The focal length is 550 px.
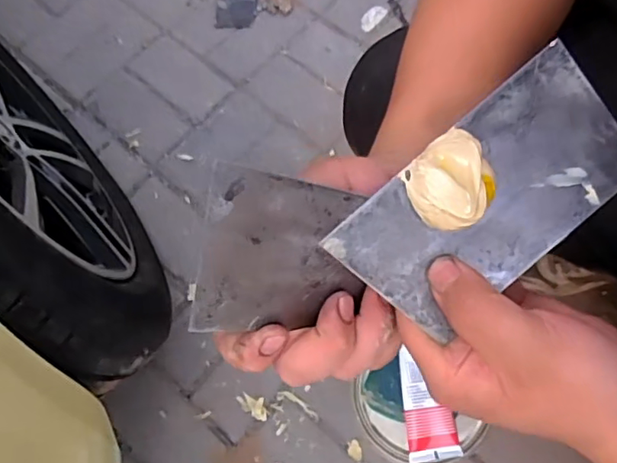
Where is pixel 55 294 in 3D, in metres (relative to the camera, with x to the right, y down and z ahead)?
(-0.196, 0.049, 0.458)

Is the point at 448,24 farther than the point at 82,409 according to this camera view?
No

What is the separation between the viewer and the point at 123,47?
100.6cm

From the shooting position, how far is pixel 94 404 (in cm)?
42.5

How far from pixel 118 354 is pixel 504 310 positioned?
419mm

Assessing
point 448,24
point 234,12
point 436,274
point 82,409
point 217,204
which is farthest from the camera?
point 234,12

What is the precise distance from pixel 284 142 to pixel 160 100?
0.230m

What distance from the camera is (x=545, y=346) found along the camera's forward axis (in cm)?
21.4

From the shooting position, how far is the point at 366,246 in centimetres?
24.4

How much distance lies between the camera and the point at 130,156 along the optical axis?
3.029 ft

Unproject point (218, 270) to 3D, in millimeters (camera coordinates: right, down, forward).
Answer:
(-34, 15, 221)

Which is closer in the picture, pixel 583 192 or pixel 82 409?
pixel 583 192

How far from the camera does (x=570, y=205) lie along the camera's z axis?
24.8 cm

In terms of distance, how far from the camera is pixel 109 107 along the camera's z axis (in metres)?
0.955

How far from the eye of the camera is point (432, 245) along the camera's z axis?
24.7cm

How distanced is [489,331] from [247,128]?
2.440ft

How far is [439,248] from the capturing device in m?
0.247

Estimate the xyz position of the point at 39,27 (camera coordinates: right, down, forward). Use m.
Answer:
(-0.494, -0.380, 1.080)

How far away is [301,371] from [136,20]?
0.939 metres

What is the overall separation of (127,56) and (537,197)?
902 mm

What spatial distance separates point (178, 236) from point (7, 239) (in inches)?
16.87

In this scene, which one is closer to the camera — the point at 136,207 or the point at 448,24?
the point at 448,24

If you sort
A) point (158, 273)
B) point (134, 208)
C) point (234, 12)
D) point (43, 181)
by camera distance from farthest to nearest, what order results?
point (234, 12), point (134, 208), point (158, 273), point (43, 181)
